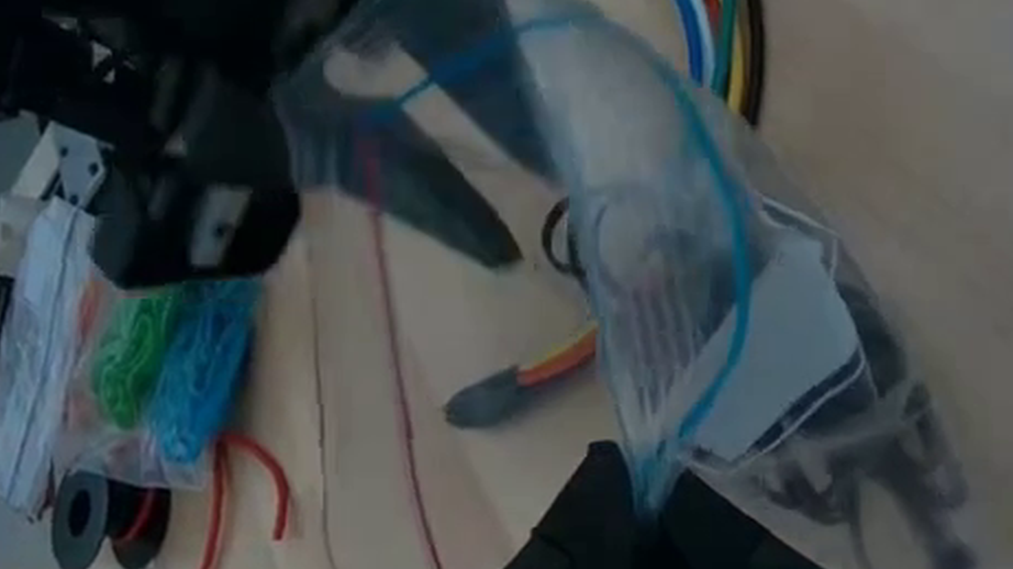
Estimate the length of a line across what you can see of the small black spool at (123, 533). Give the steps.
Physical span ≈ 6.5 cm
Opposite edges: (53, 517), (162, 543)
Span in pixels = sqrt((162 - 53)^2 + (543 - 517)^2) = 112 px
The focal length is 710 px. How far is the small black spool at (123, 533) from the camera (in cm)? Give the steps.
Distance = focal length * physical span / span in pixels = 710 * 6.5 / 112 = 41.2 cm
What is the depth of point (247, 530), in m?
0.365
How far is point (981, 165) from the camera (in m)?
0.204
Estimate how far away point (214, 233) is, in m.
0.203
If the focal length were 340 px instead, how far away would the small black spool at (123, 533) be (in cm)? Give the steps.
Distance = focal length * physical span / span in pixels = 340 * 6.5 / 112 = 19.7 cm
